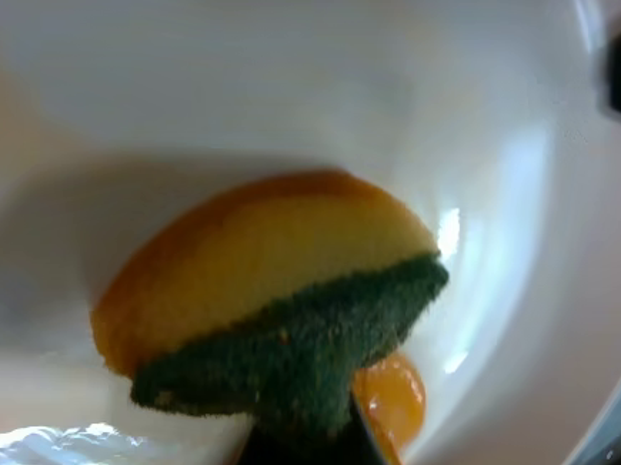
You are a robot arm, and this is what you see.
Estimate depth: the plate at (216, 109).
It's 7.6 centimetres away.
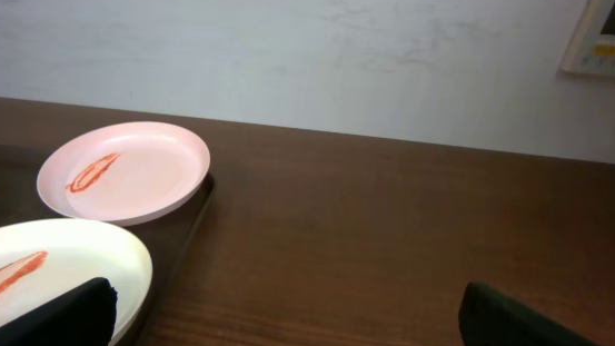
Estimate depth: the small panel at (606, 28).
It's 51.7 centimetres away.
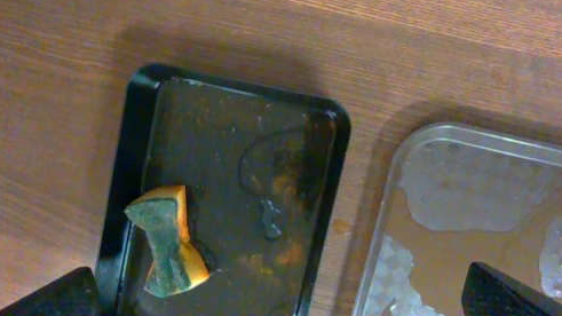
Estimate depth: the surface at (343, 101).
It's 33.1 centimetres away.
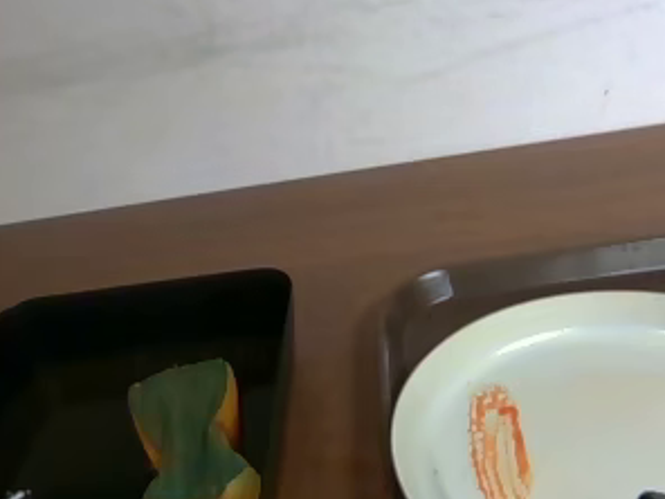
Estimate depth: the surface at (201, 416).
It's 32.8 centimetres away.
